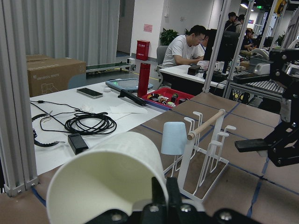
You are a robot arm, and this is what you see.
depth of point (77, 138)
Roughly is fine. -> 0.83 meters
From where this photo was taken, how far away is the cup @ (103, 177)? Roughly is fine. -> 0.20 meters
Find the distance between point (252, 120) and the camera. Roughly is fine. -> 1.10 meters
Tell me the distance from the viewpoint to point (6, 163). Roughly is fine. -> 0.44 meters
point (89, 93) or point (194, 73) nearer to camera -> point (89, 93)
